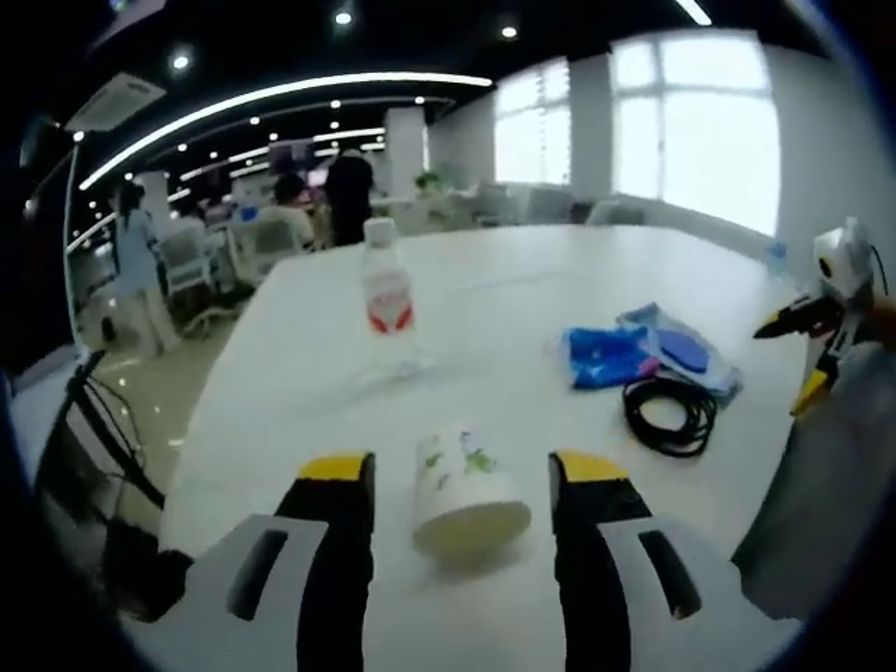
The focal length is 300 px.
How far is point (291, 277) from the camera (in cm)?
70.6
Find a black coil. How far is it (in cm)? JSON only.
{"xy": [686, 441], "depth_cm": 20.9}
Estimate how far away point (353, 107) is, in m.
4.265
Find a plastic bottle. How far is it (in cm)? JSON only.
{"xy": [389, 315], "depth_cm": 28.9}
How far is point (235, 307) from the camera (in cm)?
242.7
